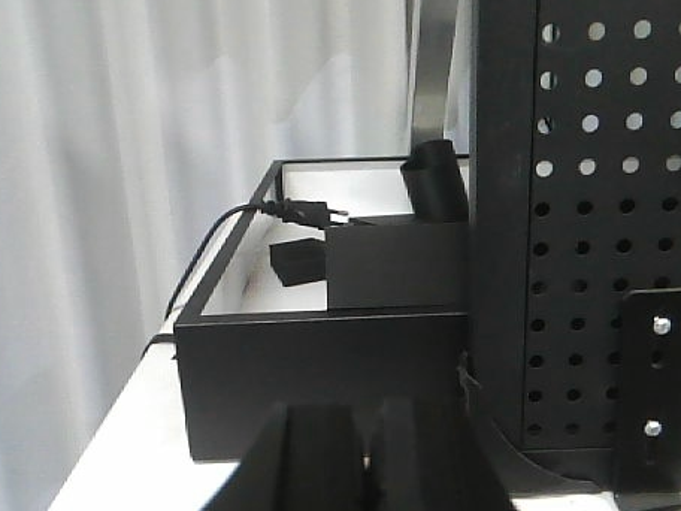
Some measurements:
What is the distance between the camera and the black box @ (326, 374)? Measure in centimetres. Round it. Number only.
34
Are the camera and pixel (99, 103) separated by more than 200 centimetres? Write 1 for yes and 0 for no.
0
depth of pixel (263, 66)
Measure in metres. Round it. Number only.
0.99
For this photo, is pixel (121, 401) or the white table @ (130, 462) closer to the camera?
white table @ (130, 462)
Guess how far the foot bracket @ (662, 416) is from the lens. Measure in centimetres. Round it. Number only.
30
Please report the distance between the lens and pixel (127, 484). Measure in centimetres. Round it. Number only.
35
